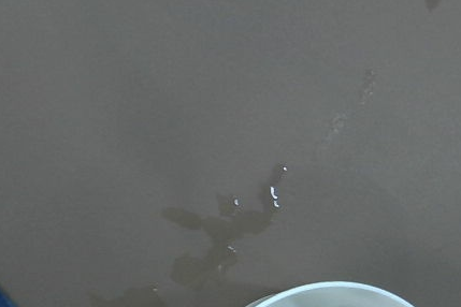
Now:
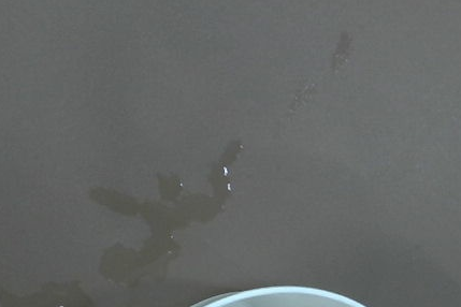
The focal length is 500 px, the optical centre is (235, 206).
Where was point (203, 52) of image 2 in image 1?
[251, 91]
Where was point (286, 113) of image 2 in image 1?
[321, 139]
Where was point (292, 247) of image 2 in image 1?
[331, 253]
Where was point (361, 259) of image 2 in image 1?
[390, 262]
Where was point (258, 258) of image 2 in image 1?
[302, 263]
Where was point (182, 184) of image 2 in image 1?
[236, 201]
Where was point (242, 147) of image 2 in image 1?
[285, 169]
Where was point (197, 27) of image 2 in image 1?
[245, 71]
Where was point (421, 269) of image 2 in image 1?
[443, 270]
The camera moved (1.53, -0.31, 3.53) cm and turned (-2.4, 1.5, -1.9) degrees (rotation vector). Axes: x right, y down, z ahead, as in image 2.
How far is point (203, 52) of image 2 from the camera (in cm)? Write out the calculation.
Same point in image 1: (251, 91)
Lens distortion: small
With the camera's turn undone = (251, 91) rotated by (2.4, -1.5, 1.9) degrees = (242, 69)
Disparity in x = 242 - 203 = 39 px
Pixels from centre = 242 - 235 = 7 px
Depth = (focal length * move right - pixels from centre * move ahead) / disparity = (500 * 1.53 - 7 * 3.53) / 39 = (765 - 24.71) / 39 = 740.29 / 39 = 19.0 cm
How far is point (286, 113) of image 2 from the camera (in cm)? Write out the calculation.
Same point in image 1: (321, 139)
Lens distortion: small
With the camera's turn undone = (321, 139) rotated by (2.4, -1.5, 1.9) degrees = (311, 121)
Disparity in x = 311 - 286 = 25 px
Pixels from centre = 311 - 235 = 76 px
Depth = (focal length * move right - pixels from centre * move ahead) / disparity = (500 * 1.53 - 76 * 3.53) / 25 = (765 - 268.28) / 25 = 496.72 / 25 = 19.9 cm
